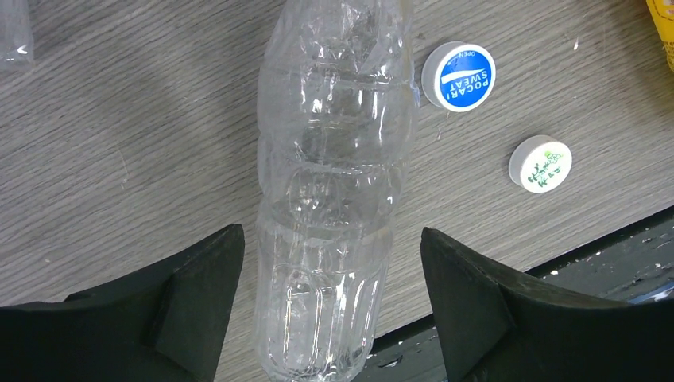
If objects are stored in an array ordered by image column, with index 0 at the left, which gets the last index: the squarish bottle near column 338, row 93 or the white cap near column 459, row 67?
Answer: the white cap
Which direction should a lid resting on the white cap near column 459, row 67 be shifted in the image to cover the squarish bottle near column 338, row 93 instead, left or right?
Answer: left
